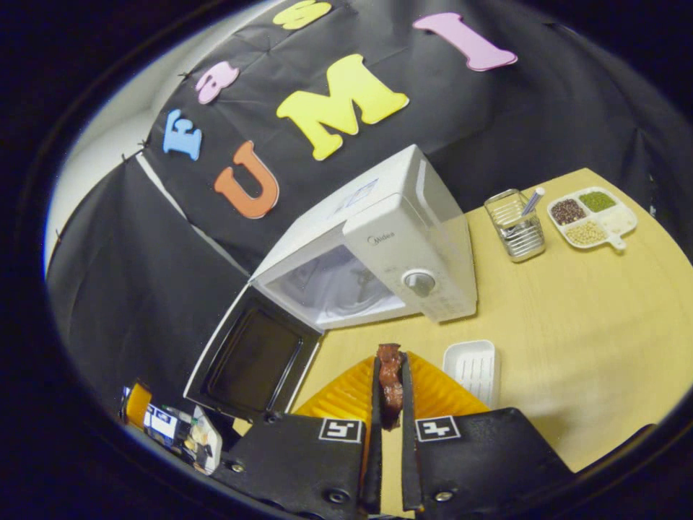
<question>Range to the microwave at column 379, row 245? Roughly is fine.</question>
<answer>27 cm</answer>
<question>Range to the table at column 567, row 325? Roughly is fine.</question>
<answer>19 cm</answer>
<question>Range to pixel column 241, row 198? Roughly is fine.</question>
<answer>89 cm</answer>
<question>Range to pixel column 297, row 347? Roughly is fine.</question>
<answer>50 cm</answer>
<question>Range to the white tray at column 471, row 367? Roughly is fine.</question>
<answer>24 cm</answer>
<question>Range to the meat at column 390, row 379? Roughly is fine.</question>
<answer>10 cm</answer>
